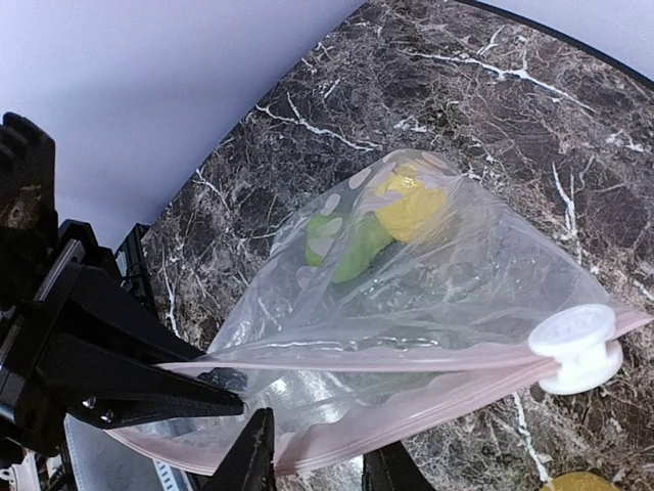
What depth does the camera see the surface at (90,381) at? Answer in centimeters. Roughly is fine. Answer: Approx. 10 cm
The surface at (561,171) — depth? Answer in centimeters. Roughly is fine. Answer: Approx. 28 cm
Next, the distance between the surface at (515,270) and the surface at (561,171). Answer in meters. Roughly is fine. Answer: Approx. 0.12 m
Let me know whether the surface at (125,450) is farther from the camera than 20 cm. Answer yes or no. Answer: Yes
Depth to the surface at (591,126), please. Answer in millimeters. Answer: Approx. 274 mm
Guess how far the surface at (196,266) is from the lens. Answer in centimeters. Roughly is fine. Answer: Approx. 52 cm
